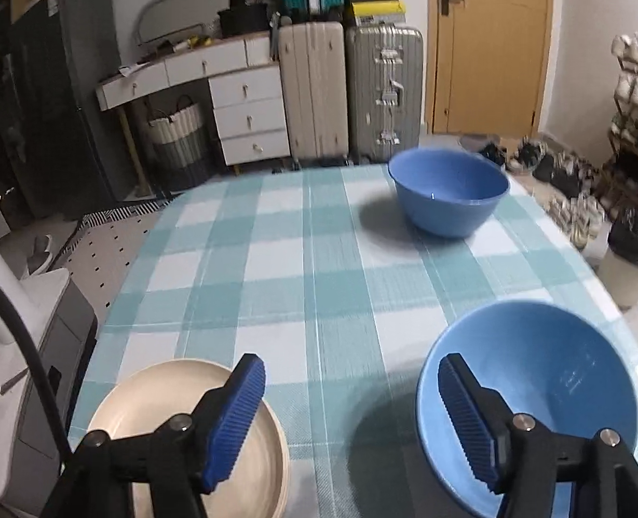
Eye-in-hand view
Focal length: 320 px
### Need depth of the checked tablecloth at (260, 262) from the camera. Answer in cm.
41.8 centimetres.

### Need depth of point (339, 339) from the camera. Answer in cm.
31.6 centimetres.

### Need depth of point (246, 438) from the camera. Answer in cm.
22.8 centimetres.

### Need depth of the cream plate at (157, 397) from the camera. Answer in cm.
25.5 centimetres.

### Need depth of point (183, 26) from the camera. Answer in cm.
136.2 centimetres.

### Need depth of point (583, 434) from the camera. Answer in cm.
15.6 centimetres.

